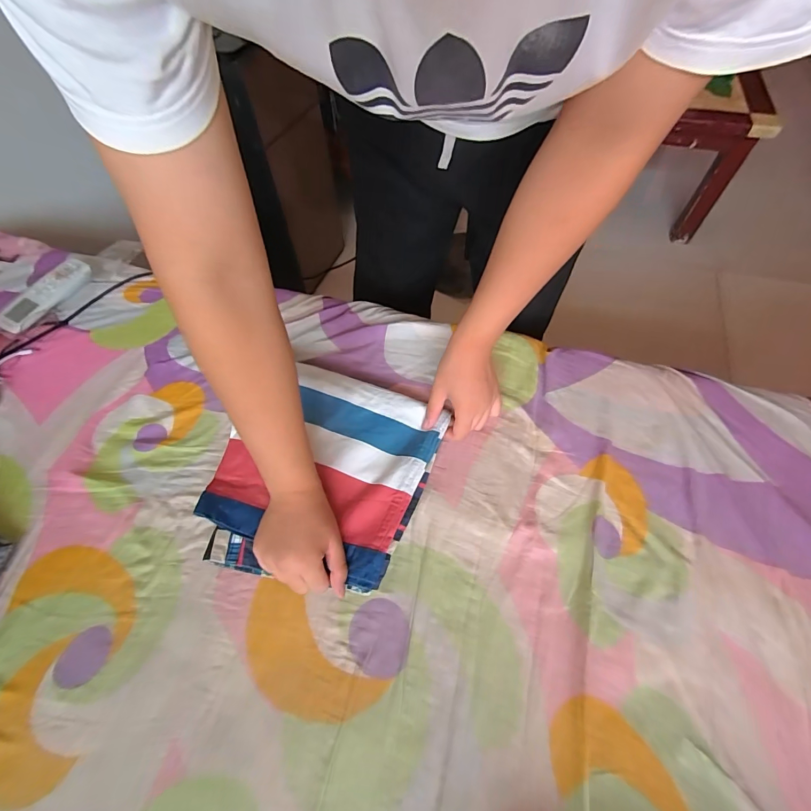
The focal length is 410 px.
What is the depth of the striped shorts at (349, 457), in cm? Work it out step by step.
Endpoints: (334, 371), (256, 574)
Real span ≈ 26.7 cm
Apparent span = √((334 - 256)² + (574 - 371)²) = 217 px
Distance = focal length · real span / apparent span = 410 · 26.7 / 217 = 50.4 cm
